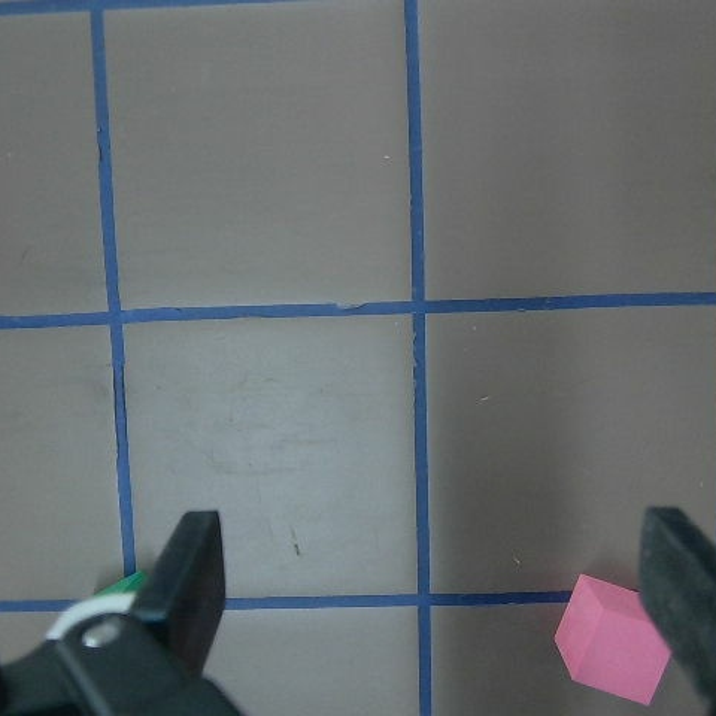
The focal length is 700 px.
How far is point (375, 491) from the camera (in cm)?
55.5
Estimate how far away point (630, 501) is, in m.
0.552
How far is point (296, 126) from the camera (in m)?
0.529
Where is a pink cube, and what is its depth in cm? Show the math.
Pixel: (615, 652)
Edge pixels: (597, 688), (633, 590)
Apparent size = sqrt((633 - 597)^2 + (688 - 590)^2) = 104 px
Real size ≈ 8.0 cm
Depth = focal length * real size / apparent size = 700 * 8.0 / 104 = 53.8 cm
